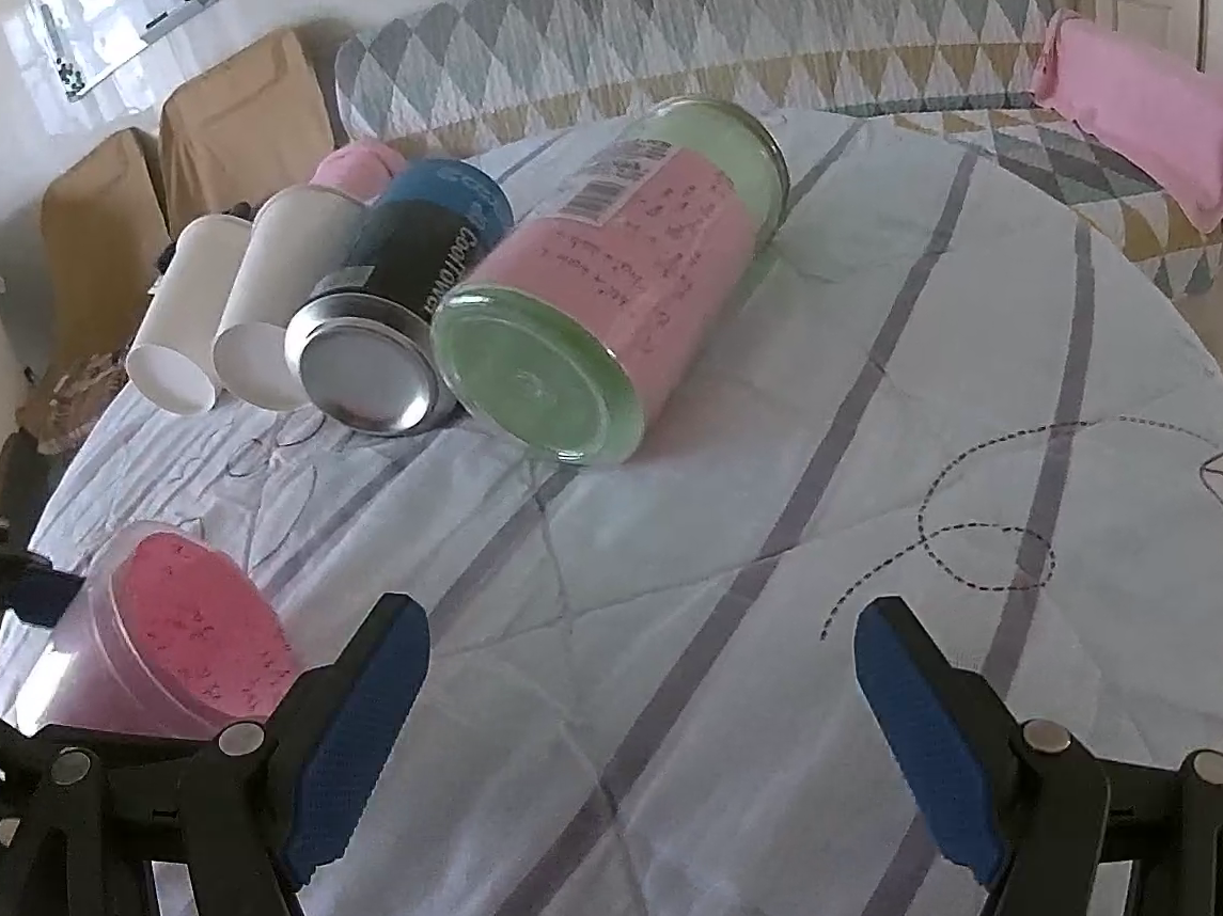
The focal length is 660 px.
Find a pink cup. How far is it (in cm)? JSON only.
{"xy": [362, 168], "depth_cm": 106.5}
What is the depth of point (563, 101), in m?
1.140
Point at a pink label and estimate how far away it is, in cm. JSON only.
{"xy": [641, 250], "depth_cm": 16.7}
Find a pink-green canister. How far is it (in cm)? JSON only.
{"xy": [570, 336], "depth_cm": 15.2}
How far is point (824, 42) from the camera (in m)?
1.078
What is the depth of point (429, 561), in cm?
17.6
